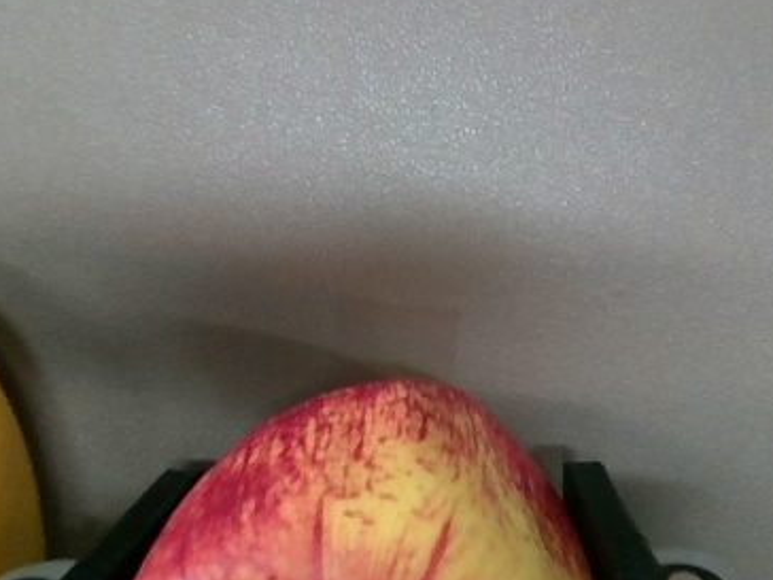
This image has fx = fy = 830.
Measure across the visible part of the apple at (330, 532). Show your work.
Actual size: about 6.0 cm
Edge pixels: (162, 532), (574, 532)
Size in the image = 574 - 162 = 412 px
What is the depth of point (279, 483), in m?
0.111
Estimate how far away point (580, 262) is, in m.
0.158
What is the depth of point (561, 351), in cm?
15.8
